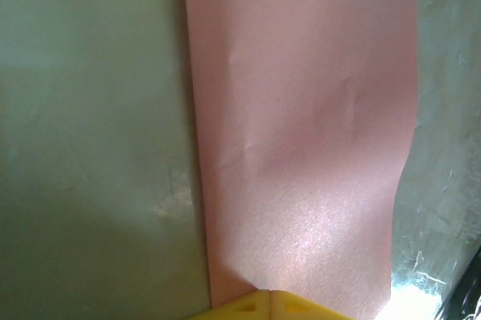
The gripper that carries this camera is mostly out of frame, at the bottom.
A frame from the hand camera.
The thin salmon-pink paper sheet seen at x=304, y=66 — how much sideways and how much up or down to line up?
right: 0.9 centimetres, then up: 6.2 centimetres
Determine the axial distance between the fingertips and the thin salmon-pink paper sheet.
1.8 centimetres
